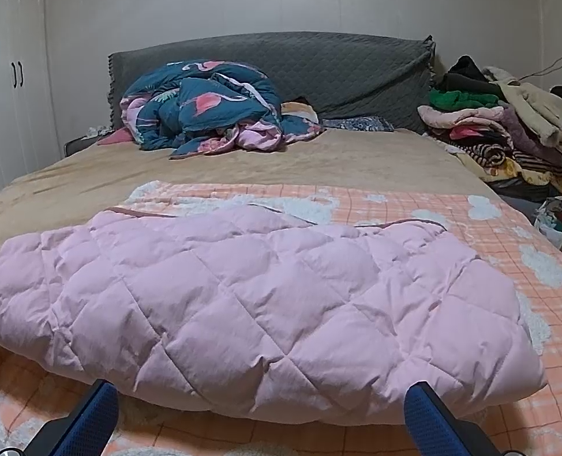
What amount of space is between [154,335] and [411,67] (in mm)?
2221

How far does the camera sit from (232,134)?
1.36 metres

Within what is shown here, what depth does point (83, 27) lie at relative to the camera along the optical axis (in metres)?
2.20

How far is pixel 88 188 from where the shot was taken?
3.396 ft

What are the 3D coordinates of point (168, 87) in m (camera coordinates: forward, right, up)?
(1.662, -0.560, 0.743)

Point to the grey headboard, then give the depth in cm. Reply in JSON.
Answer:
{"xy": [351, 63], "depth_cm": 202.1}

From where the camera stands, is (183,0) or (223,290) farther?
(183,0)

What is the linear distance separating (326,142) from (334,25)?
3.828 ft

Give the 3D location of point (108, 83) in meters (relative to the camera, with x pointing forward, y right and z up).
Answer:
(2.378, -1.301, 1.180)

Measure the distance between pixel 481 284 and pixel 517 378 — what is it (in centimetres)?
11.2

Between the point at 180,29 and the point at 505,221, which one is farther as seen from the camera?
the point at 180,29

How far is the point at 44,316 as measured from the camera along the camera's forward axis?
10.59 inches

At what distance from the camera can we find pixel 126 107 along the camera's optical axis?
6.026 feet

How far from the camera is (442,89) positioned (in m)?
1.81

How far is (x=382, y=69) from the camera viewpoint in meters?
1.99

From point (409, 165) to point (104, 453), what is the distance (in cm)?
119.8

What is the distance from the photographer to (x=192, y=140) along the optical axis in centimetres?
136.0

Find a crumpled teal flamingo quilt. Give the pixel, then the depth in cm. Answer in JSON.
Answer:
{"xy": [206, 110], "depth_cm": 136.6}

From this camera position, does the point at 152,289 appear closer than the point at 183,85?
Yes
